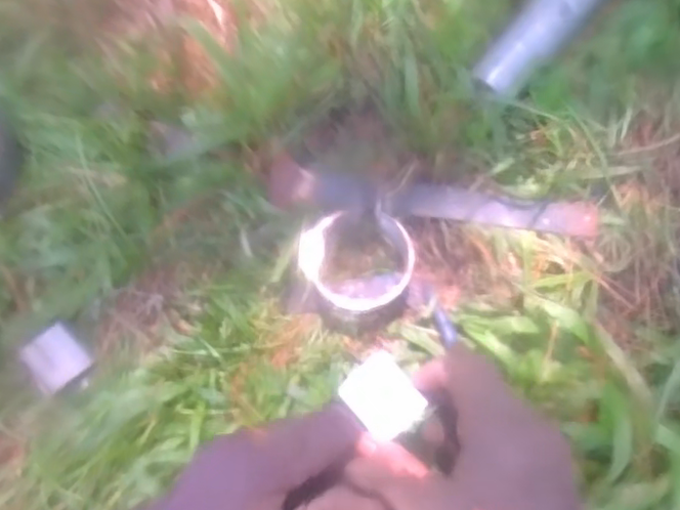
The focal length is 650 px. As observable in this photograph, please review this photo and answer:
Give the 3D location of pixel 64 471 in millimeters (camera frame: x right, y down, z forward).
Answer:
(-209, 164, 498)

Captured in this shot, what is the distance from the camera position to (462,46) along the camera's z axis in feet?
1.777

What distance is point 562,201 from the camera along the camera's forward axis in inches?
21.59

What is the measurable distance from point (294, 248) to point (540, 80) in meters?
0.252

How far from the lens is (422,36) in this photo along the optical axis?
1.776 feet

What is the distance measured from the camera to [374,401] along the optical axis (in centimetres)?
40.2

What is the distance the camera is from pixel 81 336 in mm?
512

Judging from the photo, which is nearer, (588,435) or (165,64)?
(588,435)

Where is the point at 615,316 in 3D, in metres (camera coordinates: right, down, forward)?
(0.230, 0.052, 0.532)

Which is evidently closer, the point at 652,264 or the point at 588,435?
the point at 588,435

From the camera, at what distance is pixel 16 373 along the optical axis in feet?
1.659

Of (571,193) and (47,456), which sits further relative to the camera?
(571,193)

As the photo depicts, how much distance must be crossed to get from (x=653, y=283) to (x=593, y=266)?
0.051m

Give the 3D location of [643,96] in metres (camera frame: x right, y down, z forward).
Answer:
(0.258, -0.134, 0.541)

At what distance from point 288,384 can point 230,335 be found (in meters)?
0.059

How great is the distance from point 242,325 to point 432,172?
0.666 feet

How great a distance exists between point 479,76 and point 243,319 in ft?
0.908

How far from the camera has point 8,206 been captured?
20.45 inches

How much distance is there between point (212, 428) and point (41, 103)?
292 millimetres

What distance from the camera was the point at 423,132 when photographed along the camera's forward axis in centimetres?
54.0

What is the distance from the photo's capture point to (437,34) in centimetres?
54.2
